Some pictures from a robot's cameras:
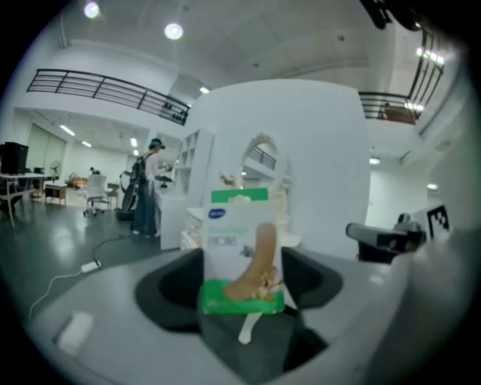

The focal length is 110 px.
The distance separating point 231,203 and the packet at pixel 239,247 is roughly 0.037 metres.
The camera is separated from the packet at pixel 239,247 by 0.084 metres.
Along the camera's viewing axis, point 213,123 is 1.789 metres out.
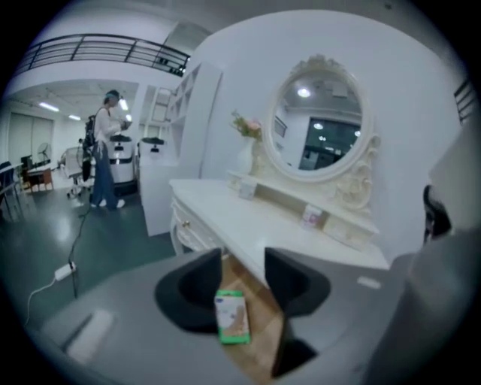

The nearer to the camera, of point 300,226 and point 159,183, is point 300,226.
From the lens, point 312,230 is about 0.344 metres away.
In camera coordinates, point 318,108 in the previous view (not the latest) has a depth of 0.723 metres.
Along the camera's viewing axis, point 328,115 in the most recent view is 0.388 metres out.
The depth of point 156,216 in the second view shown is 0.981 metres.
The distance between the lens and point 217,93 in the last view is 0.921 metres.
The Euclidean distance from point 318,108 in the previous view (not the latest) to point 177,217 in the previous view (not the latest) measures 2.017 metres.
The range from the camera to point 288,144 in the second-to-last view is 0.894 metres.
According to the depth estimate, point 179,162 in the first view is 2.015 metres from the camera.
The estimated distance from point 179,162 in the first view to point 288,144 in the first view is 1.972 metres.
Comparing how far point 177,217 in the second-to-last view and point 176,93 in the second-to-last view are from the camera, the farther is point 176,93 in the second-to-last view.
